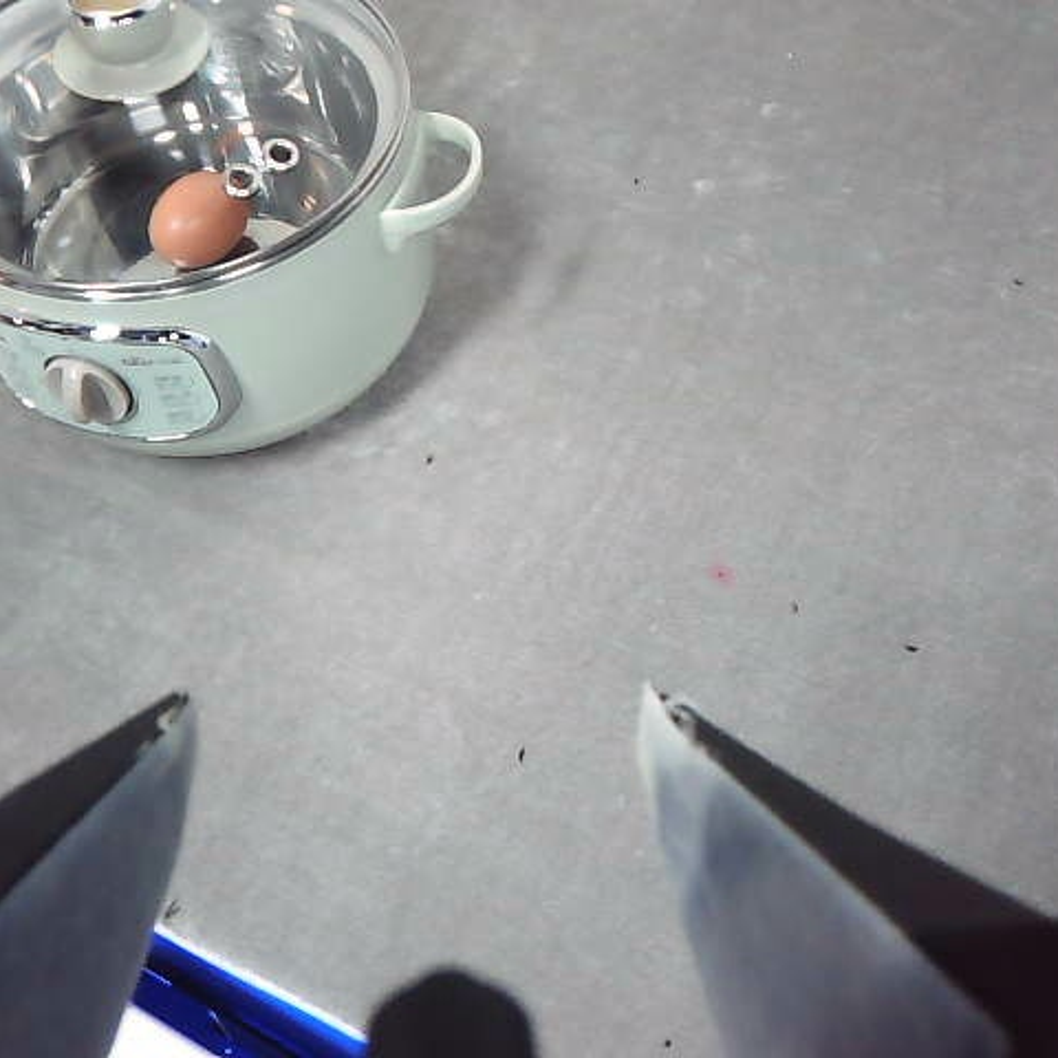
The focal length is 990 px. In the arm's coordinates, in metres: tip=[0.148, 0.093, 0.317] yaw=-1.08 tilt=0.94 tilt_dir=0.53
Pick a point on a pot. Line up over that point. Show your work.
Pot: at (298, 342)
Going straight down, the gripper lands at: (457, 1007)
Error right in the picture ≈ -0.071 m
Error up in the picture ≈ 0.261 m
Picture right, in the arm's axes = (cos(yaw), sin(yaw)) = (cos(-1.08), sin(-1.08)) = (0.471, -0.882)
Picture up, in the arm's axes = (-sin(yaw), cos(yaw)) = (0.882, 0.471)
Move = error right · picture right + error up · picture up = -0.071 · (0.471, -0.882) + 0.261 · (0.882, 0.471) = (0.197, 0.186) m
Goal = tip + move = (0.148, 0.093) + (0.197, 0.186) = (0.345, 0.279) m
Distance to move = √(0.197² + 0.186²) = 0.271 m
Already lined up (within 0.02 m)? 0.271 ≥ 0.02, so no
